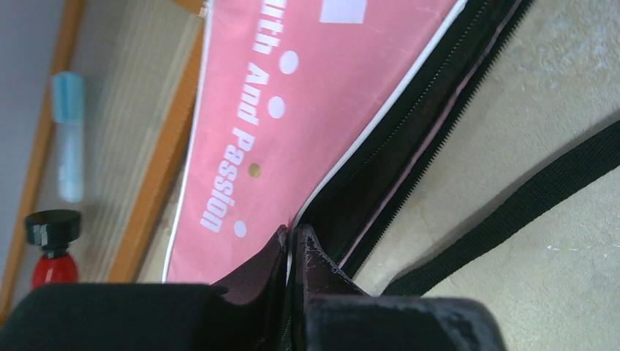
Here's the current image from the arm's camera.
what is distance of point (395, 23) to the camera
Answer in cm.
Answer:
Approximately 14.7 cm
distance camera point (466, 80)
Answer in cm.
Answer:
Approximately 15.6 cm
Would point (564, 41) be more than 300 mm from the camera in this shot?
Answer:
Nope
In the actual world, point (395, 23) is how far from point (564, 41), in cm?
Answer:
Approximately 7.6 cm
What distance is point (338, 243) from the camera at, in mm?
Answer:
Approximately 182 mm
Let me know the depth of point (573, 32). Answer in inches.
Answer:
Approximately 5.5 in
